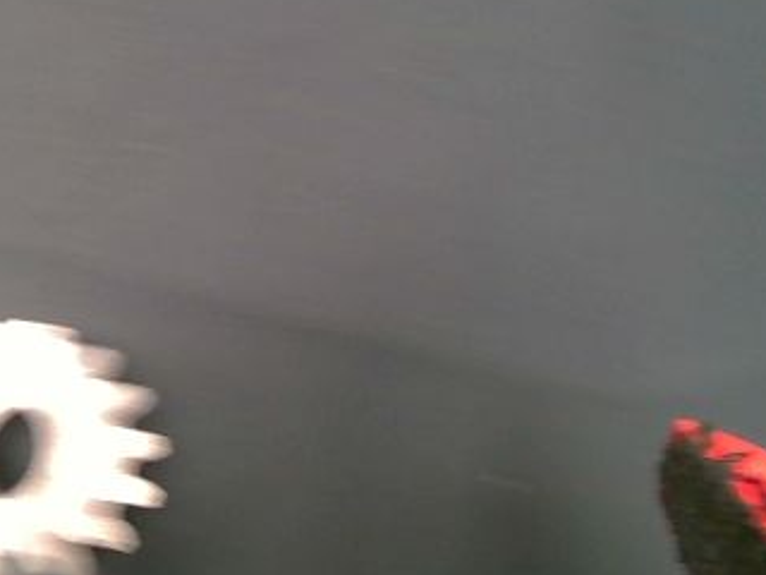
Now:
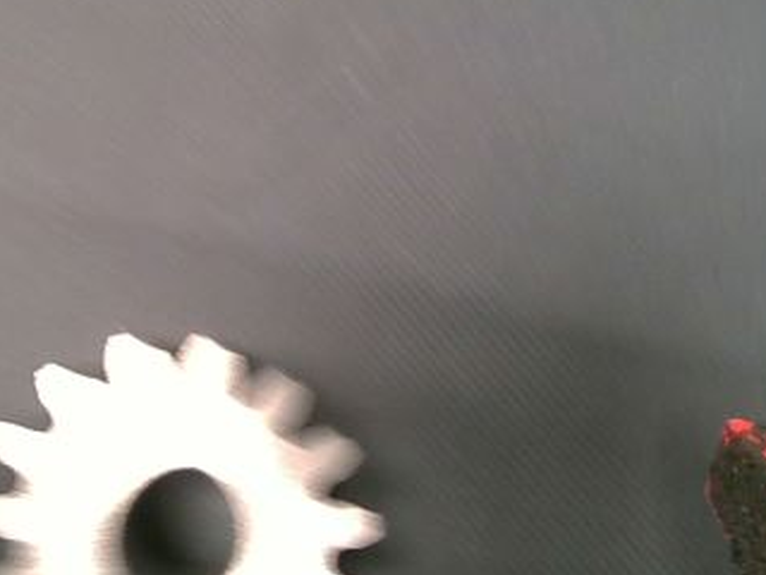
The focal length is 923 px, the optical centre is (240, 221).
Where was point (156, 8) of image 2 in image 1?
[17, 72]
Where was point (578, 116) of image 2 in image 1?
[317, 166]
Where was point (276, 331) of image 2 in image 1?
[98, 313]
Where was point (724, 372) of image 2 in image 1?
[406, 346]
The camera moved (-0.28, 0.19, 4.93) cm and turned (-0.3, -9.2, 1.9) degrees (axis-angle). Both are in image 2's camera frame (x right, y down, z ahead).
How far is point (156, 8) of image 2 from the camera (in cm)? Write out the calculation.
Match in image 1: (17, 72)
Lens distortion: small
Corrected for the turn = (17, 72) rotated by (0.3, 9.2, -1.9) degrees = (164, 76)
Shift in y = 76 - 8 = 68 px
Pixels from centre = 76 - 221 = -145 px
Depth = (focal length × move down - pixels from centre × move ahead) / shift = (923 × 0.19 - (-145) × 4.93) / 68 = (175.37 - (-714.85)) / 68 = 890.22 / 68 = 13.1 cm
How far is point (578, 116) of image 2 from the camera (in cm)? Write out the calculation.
Match in image 1: (317, 166)
Lens distortion: small
Corrected for the turn = (317, 166) rotated by (0.3, 9.2, -1.9) degrees = (468, 155)
Shift in x = 468 - 578 = -110 px
Pixels from centre = 468 - 240 = 228 px
Depth = (focal length × move right - pixels from centre × move ahead) / shift = (923 × (-0.28) - 228 × 4.93) / (-110) = (-258.44 - 1124.04) / (-110) = -1382.48 / (-110) = 12.6 cm
